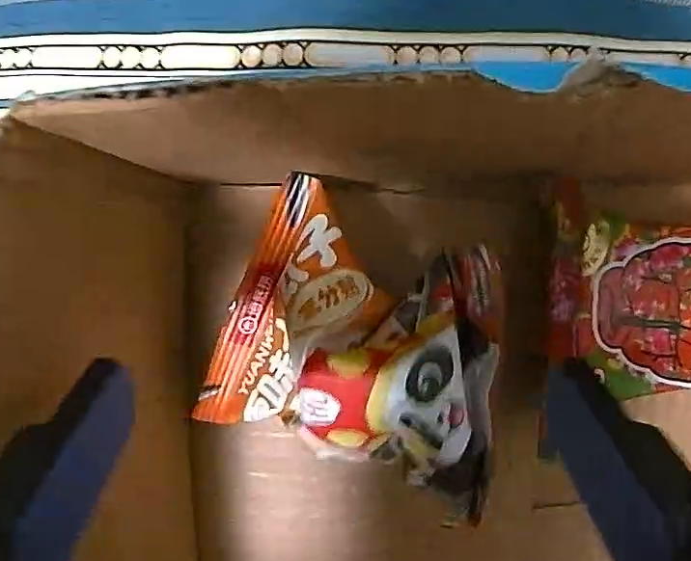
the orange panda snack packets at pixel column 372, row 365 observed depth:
138 mm
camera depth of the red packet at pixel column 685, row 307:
164 mm
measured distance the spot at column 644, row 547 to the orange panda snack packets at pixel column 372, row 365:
78 mm
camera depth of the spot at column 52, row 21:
191 mm
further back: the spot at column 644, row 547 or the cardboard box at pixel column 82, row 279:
the cardboard box at pixel column 82, row 279
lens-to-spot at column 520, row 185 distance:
185 mm
